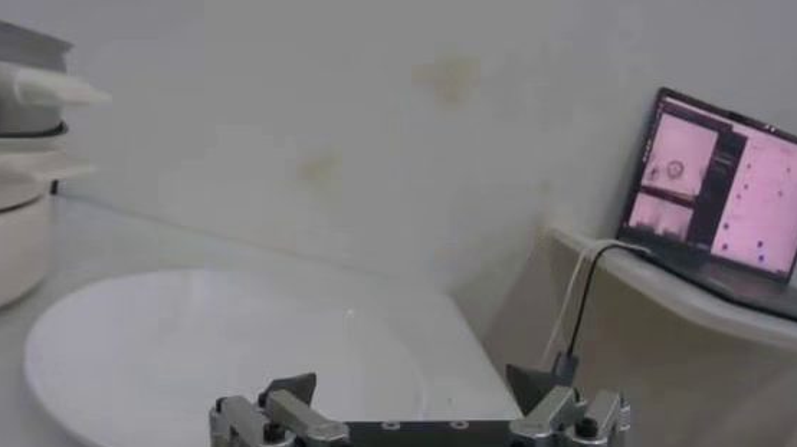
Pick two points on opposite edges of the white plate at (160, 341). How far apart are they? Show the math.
Physical span ≈ 29.7 cm
Edge pixels: (26, 378), (422, 378)
Apparent span = 422 − 26 = 396 px
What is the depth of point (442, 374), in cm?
51.1
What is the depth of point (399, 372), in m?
0.45
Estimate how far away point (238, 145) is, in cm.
69.9
